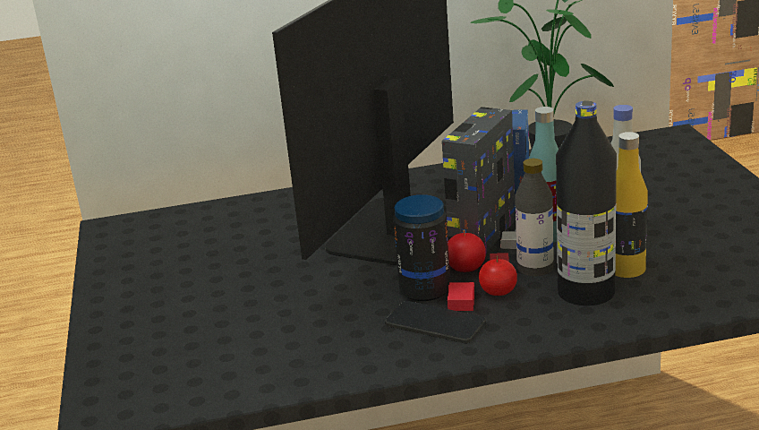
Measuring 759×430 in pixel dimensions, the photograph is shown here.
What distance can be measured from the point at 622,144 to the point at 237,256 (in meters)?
0.69

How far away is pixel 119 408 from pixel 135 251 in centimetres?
48.8

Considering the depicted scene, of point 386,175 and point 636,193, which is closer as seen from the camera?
point 636,193

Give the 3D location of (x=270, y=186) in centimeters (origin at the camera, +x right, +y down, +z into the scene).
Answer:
(-22.7, -5.9, 227.8)

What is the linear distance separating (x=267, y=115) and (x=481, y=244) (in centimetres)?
63.7

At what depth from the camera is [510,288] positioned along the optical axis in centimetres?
170.0

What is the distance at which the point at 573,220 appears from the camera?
161.5 centimetres

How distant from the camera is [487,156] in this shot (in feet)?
5.87

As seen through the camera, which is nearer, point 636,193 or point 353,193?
point 636,193

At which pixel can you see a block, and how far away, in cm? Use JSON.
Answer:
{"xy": [461, 296], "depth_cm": 168.4}

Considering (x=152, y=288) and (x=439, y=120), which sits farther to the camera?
(x=439, y=120)

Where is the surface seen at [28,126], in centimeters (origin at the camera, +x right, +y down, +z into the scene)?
(-150.7, -37.8, 468.3)

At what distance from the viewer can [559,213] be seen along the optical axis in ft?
5.36

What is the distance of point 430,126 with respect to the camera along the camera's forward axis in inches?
80.04

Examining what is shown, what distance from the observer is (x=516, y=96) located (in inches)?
83.01

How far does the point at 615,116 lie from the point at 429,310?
17.32 inches

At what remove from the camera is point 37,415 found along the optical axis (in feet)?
9.04

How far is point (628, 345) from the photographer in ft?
5.17
